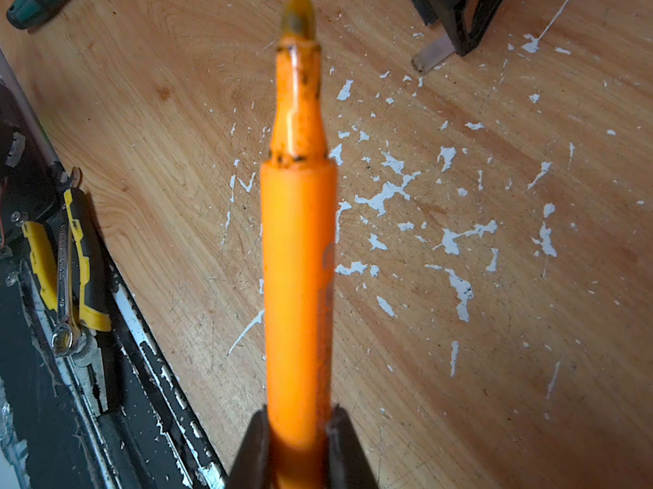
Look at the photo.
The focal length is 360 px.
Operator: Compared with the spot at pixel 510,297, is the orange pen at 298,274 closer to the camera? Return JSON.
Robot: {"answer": true}
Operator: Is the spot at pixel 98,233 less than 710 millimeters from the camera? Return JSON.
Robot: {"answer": true}
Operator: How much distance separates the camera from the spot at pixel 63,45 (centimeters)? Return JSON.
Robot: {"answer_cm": 37.4}
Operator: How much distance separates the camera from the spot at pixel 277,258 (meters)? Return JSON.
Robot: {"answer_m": 0.065}
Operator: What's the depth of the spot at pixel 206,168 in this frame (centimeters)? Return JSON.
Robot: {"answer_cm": 29.2}
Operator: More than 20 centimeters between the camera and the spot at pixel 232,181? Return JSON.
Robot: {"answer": true}
